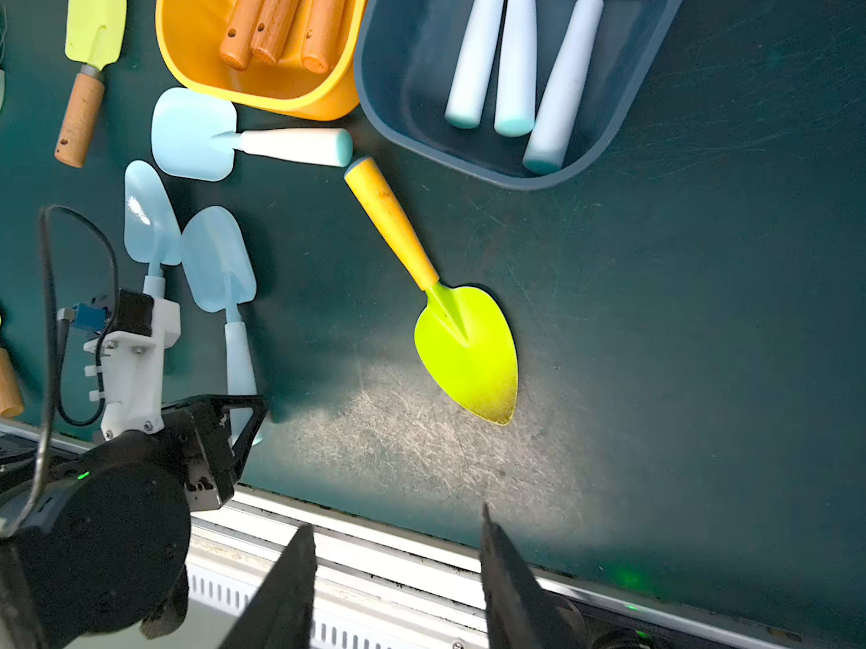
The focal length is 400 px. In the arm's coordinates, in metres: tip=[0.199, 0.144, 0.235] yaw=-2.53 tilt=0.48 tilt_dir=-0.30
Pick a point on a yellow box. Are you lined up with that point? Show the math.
Yellow box: pixel (195, 34)
Going straight down, the gripper lands at: (484, 375)
Error right in the image ≈ -0.221 m
Error up in the image ≈ 0.243 m
Image right, in the arm's axes = (cos(yaw), sin(yaw)) = (cos(-2.53), sin(-2.53)) = (-0.819, -0.574)
Image up, in the arm's axes = (-sin(yaw), cos(yaw)) = (0.574, -0.819)
Move = error right · image right + error up · image up = -0.221 · (-0.819, -0.574) + 0.243 · (0.574, -0.819) = (0.320, -0.072) m
Goal = tip + move = (0.199, 0.144) + (0.320, -0.072) = (0.519, 0.072) m
Length of the move = √(0.320² + (-0.072)²) = 0.328 m
Lined up (within 0.02 m)? 0.328 ≥ 0.02, so no
